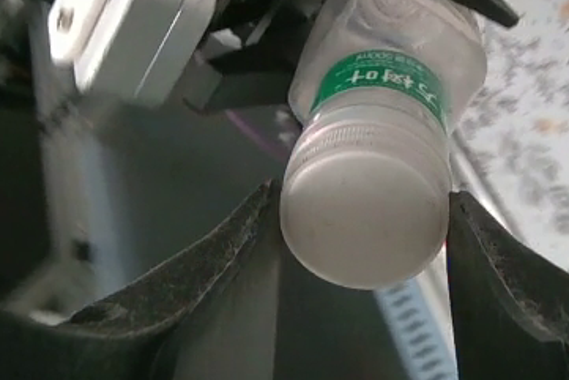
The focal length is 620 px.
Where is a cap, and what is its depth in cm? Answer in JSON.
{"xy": [366, 177], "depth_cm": 13.3}
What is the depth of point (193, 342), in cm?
6.4
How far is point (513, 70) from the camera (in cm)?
51.0
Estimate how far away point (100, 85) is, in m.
0.167
